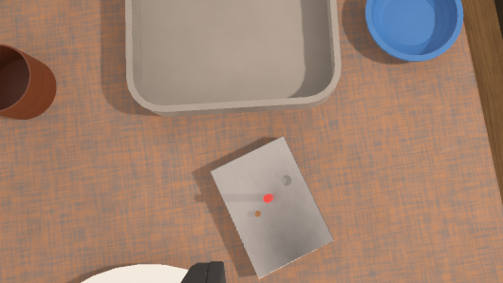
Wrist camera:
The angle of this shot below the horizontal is 84°.
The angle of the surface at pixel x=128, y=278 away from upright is 80°.
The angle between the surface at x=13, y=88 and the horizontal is 0°.
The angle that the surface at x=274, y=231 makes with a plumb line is 90°.
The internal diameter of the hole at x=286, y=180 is 8 millimetres.
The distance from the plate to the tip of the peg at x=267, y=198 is 46 millimetres.
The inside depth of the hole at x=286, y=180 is 5 millimetres.
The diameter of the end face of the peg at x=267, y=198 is 6 millimetres.
